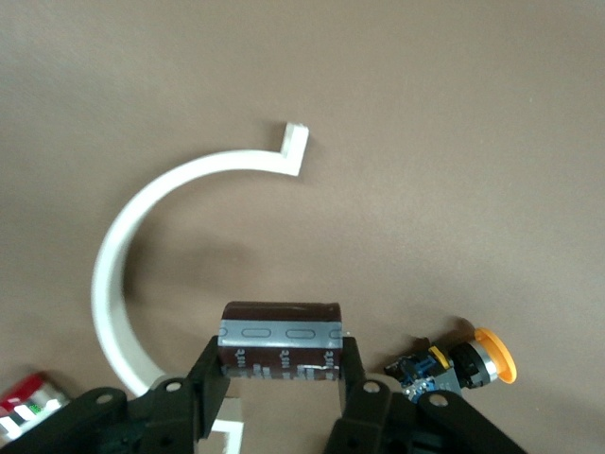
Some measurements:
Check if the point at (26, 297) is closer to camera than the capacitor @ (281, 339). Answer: no
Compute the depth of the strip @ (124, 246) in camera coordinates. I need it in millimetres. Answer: 185 mm
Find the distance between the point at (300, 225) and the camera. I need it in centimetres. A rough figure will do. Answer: 22 cm
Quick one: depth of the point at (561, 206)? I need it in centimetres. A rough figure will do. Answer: 26 cm
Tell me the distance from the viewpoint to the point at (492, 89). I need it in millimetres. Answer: 231 mm
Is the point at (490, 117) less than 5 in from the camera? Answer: no
